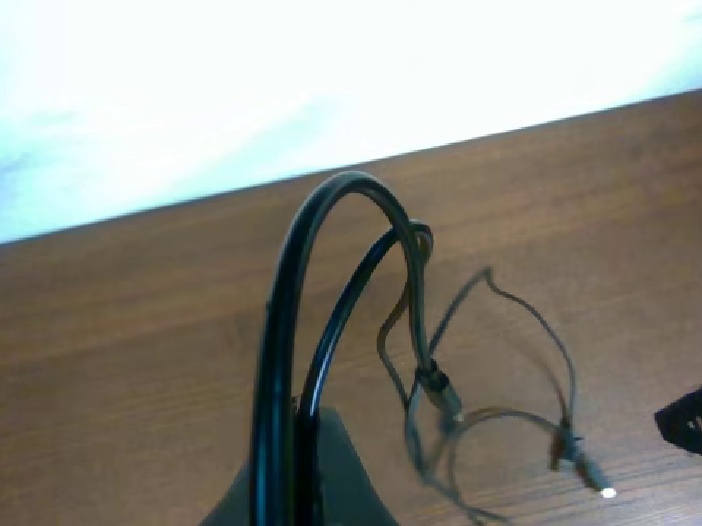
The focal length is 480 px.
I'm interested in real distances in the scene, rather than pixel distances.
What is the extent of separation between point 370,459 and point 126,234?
36.8 cm

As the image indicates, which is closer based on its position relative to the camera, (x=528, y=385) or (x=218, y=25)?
(x=218, y=25)

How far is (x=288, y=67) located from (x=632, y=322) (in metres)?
0.44

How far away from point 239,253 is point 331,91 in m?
0.20

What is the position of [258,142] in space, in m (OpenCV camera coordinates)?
(-0.101, -0.131, 0.509)

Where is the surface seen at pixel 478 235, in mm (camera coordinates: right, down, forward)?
(147, -31, 563)

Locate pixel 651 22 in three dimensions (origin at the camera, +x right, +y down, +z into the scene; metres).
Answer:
(0.318, -0.256, 0.526)

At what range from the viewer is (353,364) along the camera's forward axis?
49.2cm

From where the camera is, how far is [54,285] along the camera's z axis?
50.6cm

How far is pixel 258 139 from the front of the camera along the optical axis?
0.50m

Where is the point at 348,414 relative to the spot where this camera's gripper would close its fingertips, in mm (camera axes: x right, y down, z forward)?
(5, 116, 377)

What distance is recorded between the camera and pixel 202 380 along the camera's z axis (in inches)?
18.71

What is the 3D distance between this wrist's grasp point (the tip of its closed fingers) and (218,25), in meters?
0.37

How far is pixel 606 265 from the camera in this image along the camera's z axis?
558 millimetres

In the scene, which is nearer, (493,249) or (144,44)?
(144,44)

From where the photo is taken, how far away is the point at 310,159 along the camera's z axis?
0.56m

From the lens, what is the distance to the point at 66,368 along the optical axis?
470 millimetres

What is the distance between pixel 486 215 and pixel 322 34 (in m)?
0.28

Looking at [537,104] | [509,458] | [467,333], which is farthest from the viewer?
[537,104]

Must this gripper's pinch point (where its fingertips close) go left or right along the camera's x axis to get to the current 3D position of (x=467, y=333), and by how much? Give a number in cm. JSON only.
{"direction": "right", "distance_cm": 13.0}

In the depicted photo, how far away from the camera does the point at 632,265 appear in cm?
55.9

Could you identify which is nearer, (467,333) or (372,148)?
(467,333)

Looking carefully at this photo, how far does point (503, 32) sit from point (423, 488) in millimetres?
445

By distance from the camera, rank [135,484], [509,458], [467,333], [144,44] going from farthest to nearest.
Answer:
[467,333] > [509,458] > [135,484] > [144,44]

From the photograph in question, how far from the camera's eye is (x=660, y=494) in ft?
1.52

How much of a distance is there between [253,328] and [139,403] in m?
0.14

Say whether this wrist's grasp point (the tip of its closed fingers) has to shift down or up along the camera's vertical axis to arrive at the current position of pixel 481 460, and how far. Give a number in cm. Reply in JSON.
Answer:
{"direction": "down", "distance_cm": 15.6}
